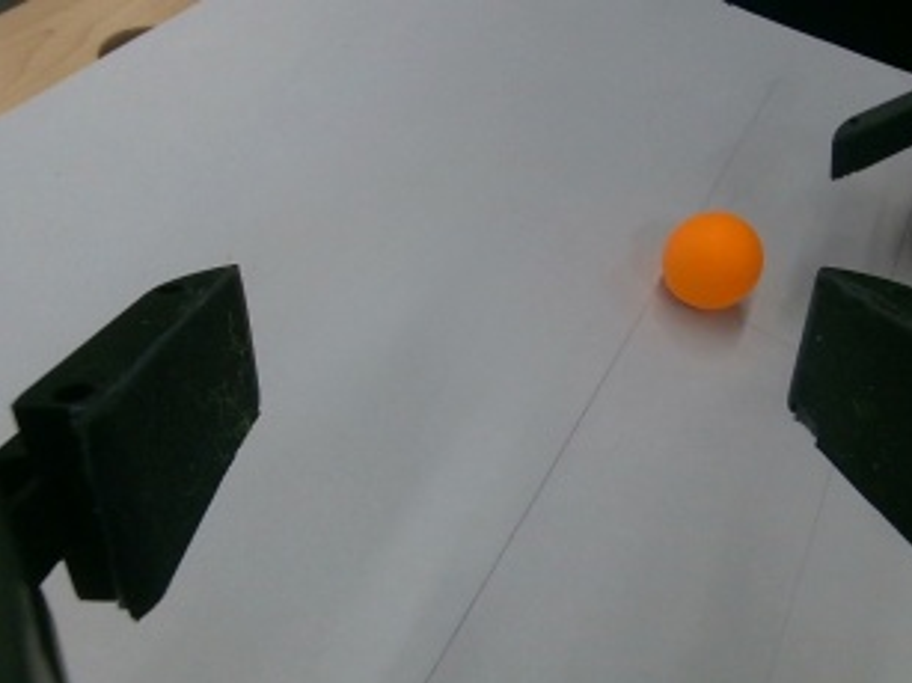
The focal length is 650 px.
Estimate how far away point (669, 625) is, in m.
0.21
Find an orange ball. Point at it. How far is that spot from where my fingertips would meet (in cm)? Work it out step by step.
Where the fingertips would meet: at (512, 328), depth ≈ 10.8 cm
Orange ball: at (714, 253), depth ≈ 25.4 cm
Ahead = object depth - fingertip depth = 25.4 - 10.8 = 14.6 cm
Right of the fingertips ≈ 8.6 cm
Down from the fingertips ≈ -3.6 cm
Total distance = √(ahead² + right² + down²) = √(14.6² + 8.6² + (-3.6)²) = 17.3 cm
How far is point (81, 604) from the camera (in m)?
0.19
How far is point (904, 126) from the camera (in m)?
0.25
